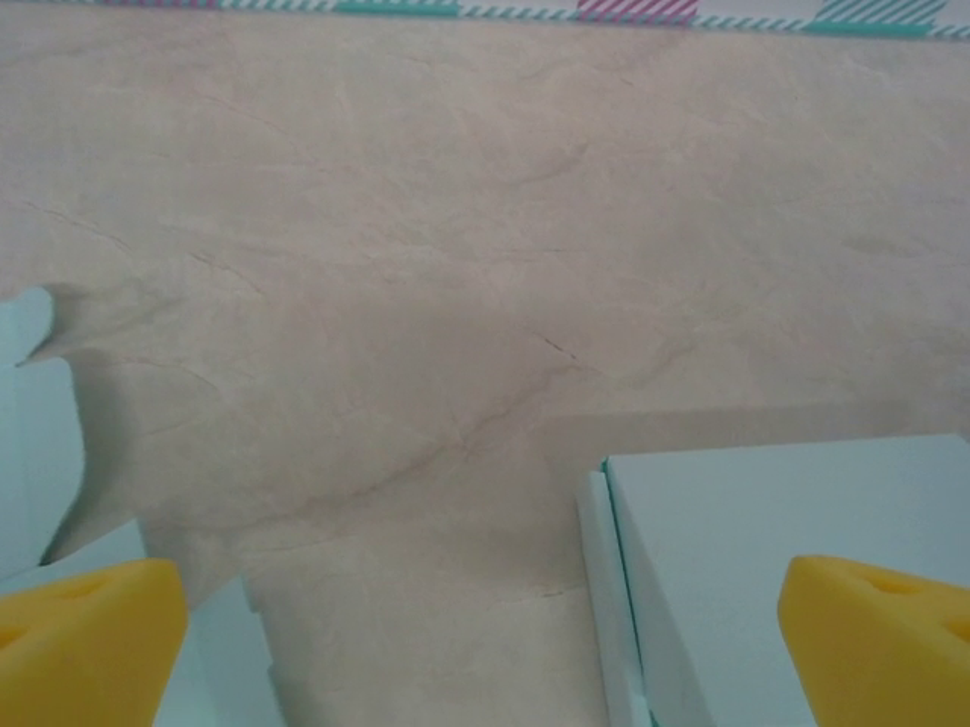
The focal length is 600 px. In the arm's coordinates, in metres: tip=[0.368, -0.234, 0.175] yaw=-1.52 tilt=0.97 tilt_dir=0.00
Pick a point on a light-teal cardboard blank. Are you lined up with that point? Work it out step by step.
Light-teal cardboard blank: at (41, 446)
Spot straight below the gripper: (453, 655)
Error right in the picture ~ -0.179 m
Error up in the picture ~ 0.082 m
Picture right, in the arm's axes = (cos(yaw), sin(yaw)) = (cos(-1.52), sin(-1.52)) = (0.051, -0.999)
Picture up, in the arm's axes = (-sin(yaw), cos(yaw)) = (0.999, 0.051)
Move = error right * picture right + error up * picture up = -0.179 * (0.051, -0.999) + 0.082 * (0.999, 0.051) = (0.073, 0.183) m
New position = tip + move = (0.368, -0.234) + (0.073, 0.183) = (0.441, -0.051) m
Length of the move = sqrt(0.073**2 + 0.183**2) = 0.197 m
Lined up (within 0.02 m)? 0.197 >= 0.02, so no
